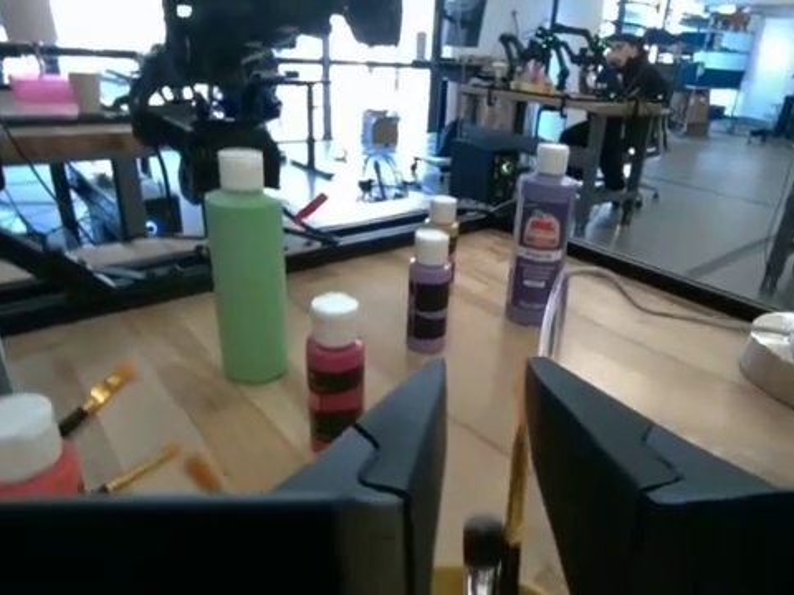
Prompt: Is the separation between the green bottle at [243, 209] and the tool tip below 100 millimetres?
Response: No.

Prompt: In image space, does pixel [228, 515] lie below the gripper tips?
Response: Yes.

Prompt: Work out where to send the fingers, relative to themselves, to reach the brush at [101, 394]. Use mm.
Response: Left 244 millimetres / down 136 millimetres / forward 219 millimetres.

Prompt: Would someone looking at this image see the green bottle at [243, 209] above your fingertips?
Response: Yes.

